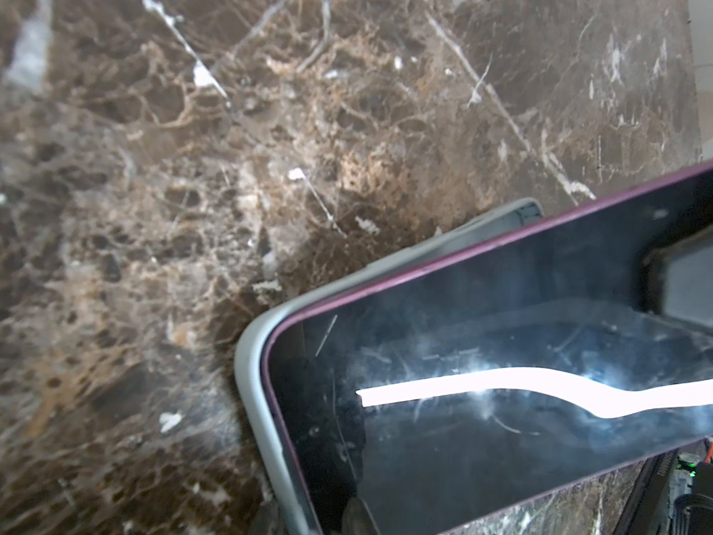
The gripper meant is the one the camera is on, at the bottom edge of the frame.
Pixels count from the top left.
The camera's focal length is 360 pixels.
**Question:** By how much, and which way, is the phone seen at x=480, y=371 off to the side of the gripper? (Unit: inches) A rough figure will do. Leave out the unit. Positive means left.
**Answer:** -2

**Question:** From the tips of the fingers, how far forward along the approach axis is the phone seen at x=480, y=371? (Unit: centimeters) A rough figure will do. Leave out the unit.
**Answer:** 2

